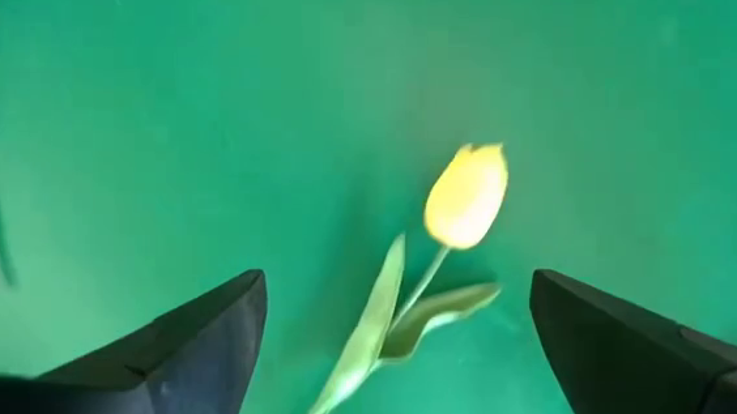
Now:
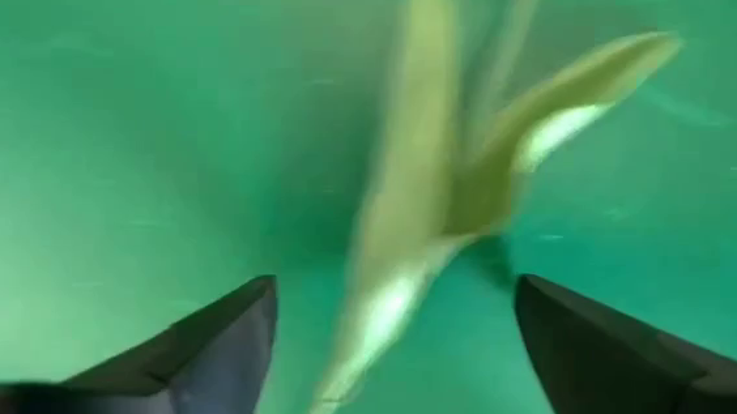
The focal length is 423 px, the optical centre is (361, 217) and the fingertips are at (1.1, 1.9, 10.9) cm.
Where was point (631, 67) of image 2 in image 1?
[482, 298]
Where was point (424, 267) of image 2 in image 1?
[367, 367]
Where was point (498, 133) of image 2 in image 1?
[414, 316]
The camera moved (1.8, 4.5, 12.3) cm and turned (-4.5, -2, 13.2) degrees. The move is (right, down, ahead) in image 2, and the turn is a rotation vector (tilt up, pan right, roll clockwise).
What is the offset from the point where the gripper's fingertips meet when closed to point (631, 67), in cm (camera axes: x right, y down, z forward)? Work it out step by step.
Same point in image 1: (482, 298)
Lens distortion: small
Corrected for the turn = (482, 298) rotated by (4.5, 2, -13.2) degrees = (508, 234)
Disparity in y = 234 − 67 = 167 px
Pixels from centre = 234 − 217 = 17 px
Depth = (focal length × move down − pixels from centre × move ahead) / disparity = (423 × 4.5 − 17 × 12.3) / 167 = (1903.5 − 209.1) / 167 = 1694.4 / 167 = 10.1 cm
Right of the camera = (x − centre x) × depth / focal length = (631 − 361) × 10.1 / 423 = 6.4 cm
Down from the camera = (y − centre y) × depth / focal length = (67 − 217) × 10.1 / 423 = -3.6 cm
Offset = (right, down, depth) − fingertips = (6.4, -3.6, 10.1) − (1.1, 1.9, 10.9) = (5.3, -5.5, -0.8) cm
Between the fingers? no
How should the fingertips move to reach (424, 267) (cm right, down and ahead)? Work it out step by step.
Same point in image 1: (367, 367)
Lens distortion: small
Corrected for the turn = (367, 367) rotated by (4.5, 2, -13.2) degrees = (411, 324)
Disparity in y = 324 − 267 = 57 px
Pixels from centre = 324 − 217 = 107 px
Depth = (focal length × move down − pixels from centre × move ahead) / disparity = (423 × 4.5 − 107 × 12.3) / 57 = (1903.5 − 1316.1) / 57 = 587.4 / 57 = 10.3 cm
Right of the camera = (x − centre x) × depth / focal length = (424 − 361) × 10.3 / 423 = 1.5 cm
Down from the camera = (y − centre y) × depth / focal length = (267 − 217) × 10.3 / 423 = 1.2 cm
Offset = (right, down, depth) − fingertips = (1.5, 1.2, 10.3) − (1.1, 1.9, 10.9) = (0.4, -0.7, -0.6) cm
Between the fingers? yes
